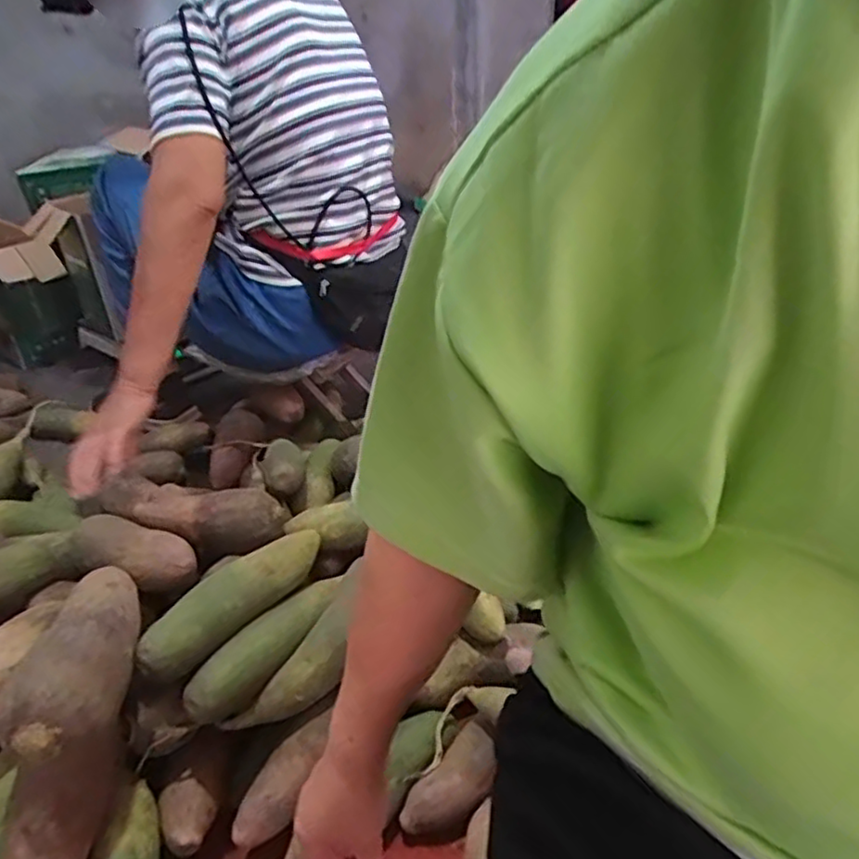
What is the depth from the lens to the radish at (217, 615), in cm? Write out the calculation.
Opposite edges: (140, 670), (316, 532)
Real span parallel to the image plane ≈ 22.0 cm
Span in the image = √((316 − 140)² + (670 − 532)²) = 224 px
Focal length ≈ 660 px
Distance from the camera = focal length × real span ÷ span in the image = 660 × 22.0 ÷ 224 = 64.8 cm
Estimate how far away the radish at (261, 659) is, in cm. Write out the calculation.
Opposite edges: (193, 720), (337, 577)
Real span parallel to the image plane ≈ 19.6 cm
Span in the image = √((337 − 193)² + (720 − 577)²) = 203 px
Distance from the camera = focal length × real span ÷ span in the image = 660 × 19.6 ÷ 203 = 63.7 cm
